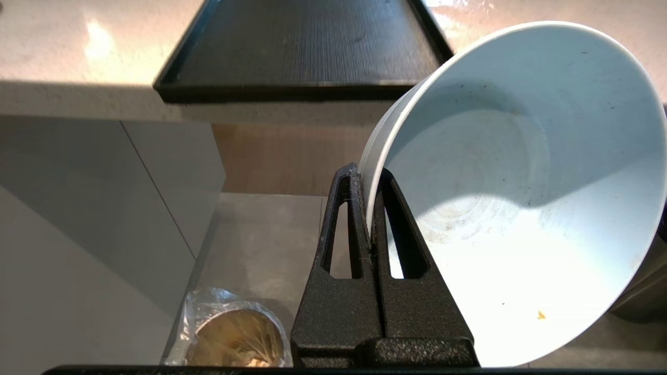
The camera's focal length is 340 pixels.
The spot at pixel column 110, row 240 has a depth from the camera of 62.7 centimeters.
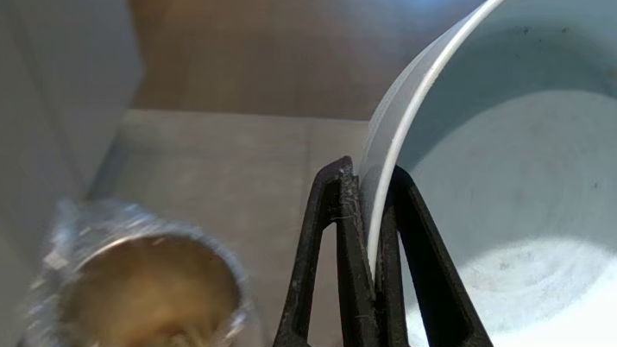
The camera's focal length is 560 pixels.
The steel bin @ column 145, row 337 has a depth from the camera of 73.8 centimeters.
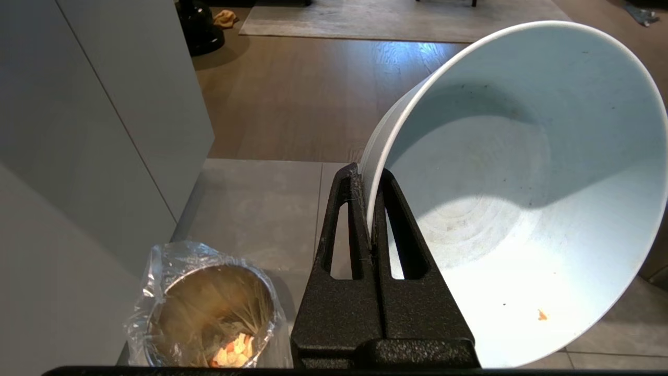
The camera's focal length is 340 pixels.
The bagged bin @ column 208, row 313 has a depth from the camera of 66.2 centimeters.
